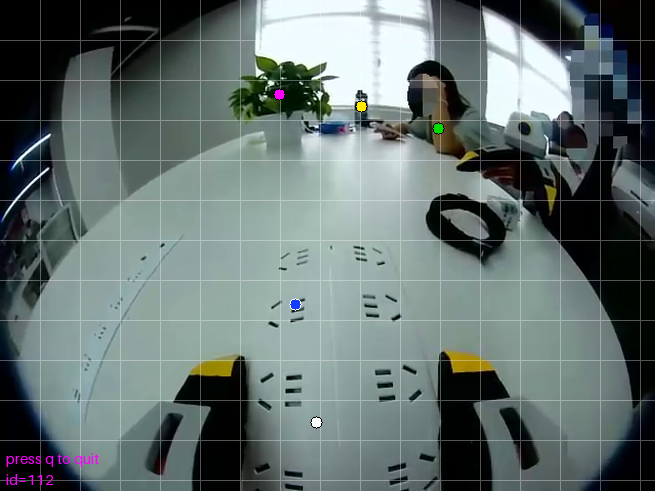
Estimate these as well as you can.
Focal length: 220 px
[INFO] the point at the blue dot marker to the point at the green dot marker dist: 710 mm
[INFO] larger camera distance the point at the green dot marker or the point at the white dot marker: the point at the green dot marker
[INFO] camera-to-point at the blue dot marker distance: 112 mm
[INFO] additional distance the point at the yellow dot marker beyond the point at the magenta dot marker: 440 mm
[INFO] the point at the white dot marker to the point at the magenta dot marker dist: 754 mm
